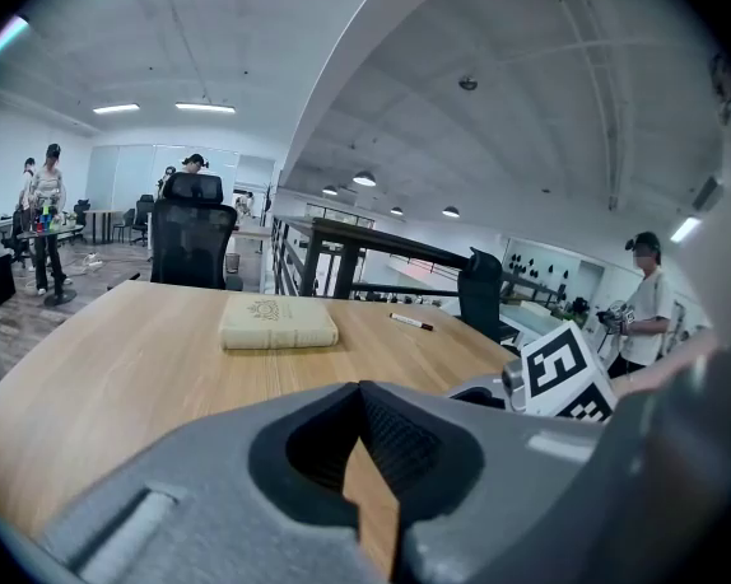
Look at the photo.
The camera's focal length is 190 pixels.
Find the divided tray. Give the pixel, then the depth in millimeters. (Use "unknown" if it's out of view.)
unknown
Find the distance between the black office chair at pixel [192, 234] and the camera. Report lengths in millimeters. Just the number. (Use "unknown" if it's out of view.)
838
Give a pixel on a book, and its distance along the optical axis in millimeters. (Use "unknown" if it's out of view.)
[276, 323], 346 millimetres
